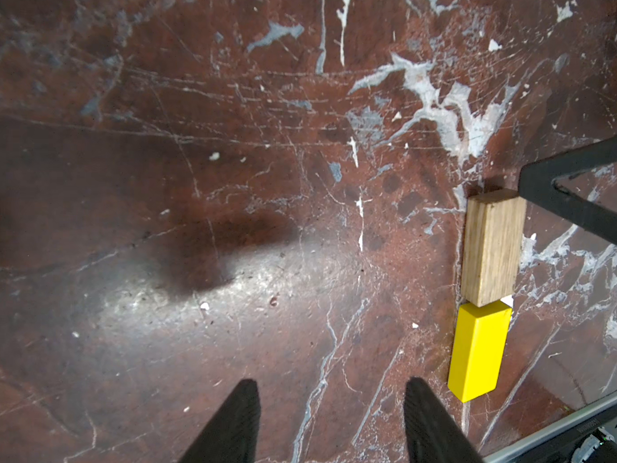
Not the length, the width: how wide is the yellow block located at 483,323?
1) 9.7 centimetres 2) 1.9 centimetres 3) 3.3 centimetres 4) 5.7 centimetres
3

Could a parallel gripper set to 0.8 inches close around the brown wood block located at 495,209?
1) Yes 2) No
2

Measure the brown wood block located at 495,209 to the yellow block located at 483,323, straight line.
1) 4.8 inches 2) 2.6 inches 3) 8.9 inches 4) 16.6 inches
2

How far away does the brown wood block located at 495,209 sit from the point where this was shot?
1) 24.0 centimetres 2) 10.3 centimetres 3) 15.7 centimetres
3

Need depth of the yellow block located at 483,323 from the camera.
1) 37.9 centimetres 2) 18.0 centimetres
2

